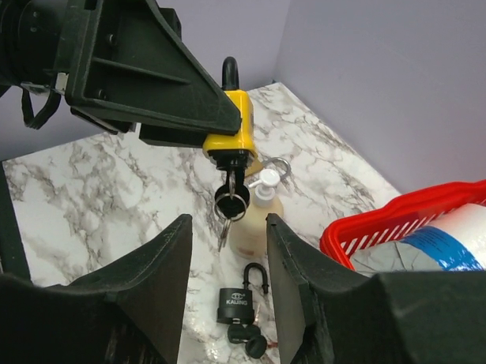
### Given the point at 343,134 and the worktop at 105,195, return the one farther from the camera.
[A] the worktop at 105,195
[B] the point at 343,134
B

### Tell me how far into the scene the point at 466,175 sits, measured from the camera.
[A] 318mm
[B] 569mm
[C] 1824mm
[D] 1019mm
B

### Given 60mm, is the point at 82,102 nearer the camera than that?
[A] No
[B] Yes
A

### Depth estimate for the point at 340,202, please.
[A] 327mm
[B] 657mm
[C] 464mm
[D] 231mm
B

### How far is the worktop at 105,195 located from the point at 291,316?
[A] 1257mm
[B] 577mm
B

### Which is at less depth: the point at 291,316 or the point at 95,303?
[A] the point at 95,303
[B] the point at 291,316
A

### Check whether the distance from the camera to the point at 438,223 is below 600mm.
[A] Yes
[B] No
A

